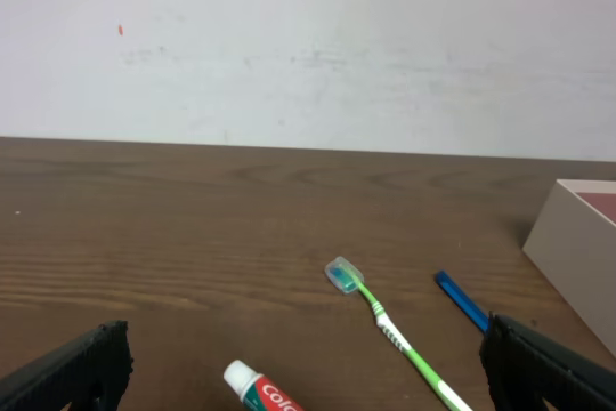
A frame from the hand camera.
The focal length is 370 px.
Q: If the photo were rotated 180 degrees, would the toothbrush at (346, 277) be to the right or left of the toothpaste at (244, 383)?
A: left
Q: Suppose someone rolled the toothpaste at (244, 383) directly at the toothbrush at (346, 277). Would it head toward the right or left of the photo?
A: right
